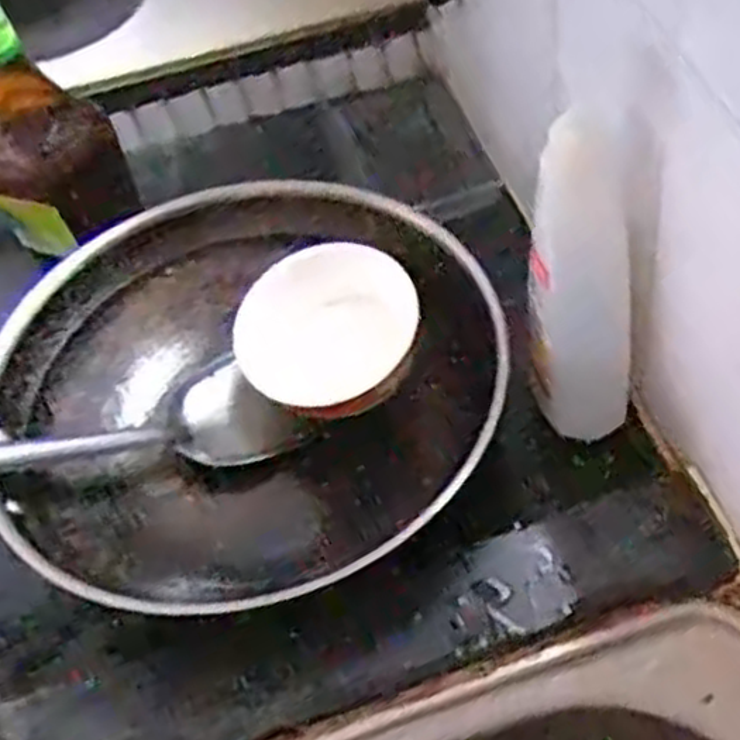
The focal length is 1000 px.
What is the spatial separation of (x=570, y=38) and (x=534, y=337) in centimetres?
25.7

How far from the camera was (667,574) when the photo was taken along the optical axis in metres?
0.583

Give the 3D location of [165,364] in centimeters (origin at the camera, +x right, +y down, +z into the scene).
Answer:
(-14.4, -0.4, 73.1)

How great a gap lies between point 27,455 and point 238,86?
40.8 centimetres

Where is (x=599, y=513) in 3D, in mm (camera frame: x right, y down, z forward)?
(143, 90, 610)

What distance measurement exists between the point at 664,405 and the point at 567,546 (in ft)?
0.359

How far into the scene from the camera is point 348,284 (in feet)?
2.355

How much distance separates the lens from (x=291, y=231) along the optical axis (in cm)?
73.0

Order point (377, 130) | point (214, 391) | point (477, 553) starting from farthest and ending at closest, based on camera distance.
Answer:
point (377, 130), point (214, 391), point (477, 553)

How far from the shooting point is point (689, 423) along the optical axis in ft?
2.010

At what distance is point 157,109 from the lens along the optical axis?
2.865ft

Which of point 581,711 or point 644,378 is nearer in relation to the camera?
point 581,711

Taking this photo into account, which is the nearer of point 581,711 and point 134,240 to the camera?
point 581,711

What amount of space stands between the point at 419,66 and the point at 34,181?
34.7 cm

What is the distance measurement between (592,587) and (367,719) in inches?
5.99

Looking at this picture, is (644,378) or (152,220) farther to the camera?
(152,220)

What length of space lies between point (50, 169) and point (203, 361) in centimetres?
24.2

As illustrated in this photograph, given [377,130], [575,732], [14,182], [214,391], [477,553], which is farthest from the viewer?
[377,130]

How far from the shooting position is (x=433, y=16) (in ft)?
2.864

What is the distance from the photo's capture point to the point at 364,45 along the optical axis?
35.02 inches

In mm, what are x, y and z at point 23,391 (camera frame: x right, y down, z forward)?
(-232, 14, 703)

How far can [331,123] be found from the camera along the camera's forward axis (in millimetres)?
928

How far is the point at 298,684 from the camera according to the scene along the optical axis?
583 mm
